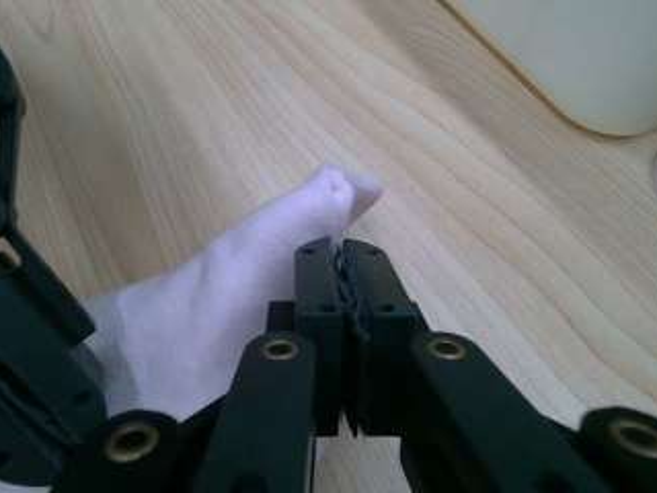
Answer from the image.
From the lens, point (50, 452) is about 7.4 cm away.
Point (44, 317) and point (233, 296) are 3.4 cm apart.
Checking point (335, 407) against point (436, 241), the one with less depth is point (335, 407).
